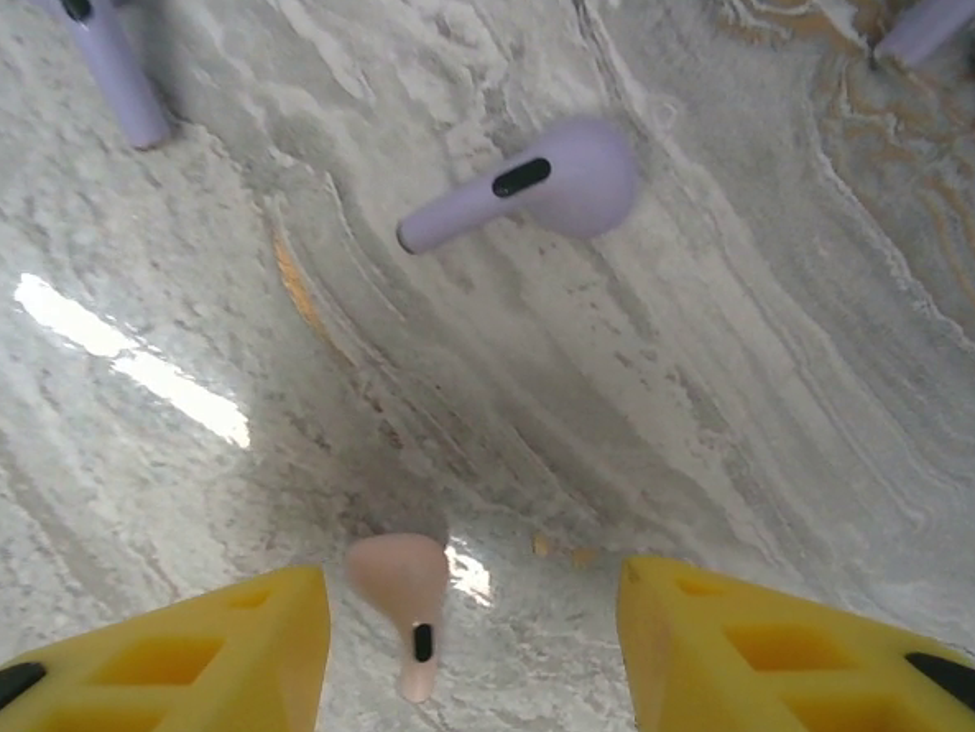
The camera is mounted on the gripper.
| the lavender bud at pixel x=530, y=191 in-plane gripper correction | 0.01 meters to the right, 0.05 meters up |
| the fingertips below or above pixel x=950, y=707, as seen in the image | above |
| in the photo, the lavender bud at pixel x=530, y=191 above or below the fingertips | above |
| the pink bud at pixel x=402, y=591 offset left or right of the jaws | 0.01 meters to the left |
